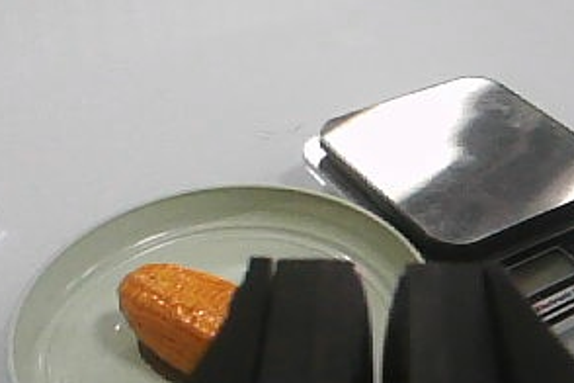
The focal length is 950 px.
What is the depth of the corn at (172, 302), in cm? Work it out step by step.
Physical size: about 4.8 cm
Opposite edges: (152, 365), (185, 266)
Size in the image = sqrt((185 - 152)^2 + (365 - 266)^2) = 104 px
Depth = focal length * physical size / size in the image = 950 * 4.8 / 104 = 43.8 cm
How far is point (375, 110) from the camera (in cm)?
59.0
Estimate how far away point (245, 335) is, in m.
0.097
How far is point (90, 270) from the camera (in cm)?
48.4
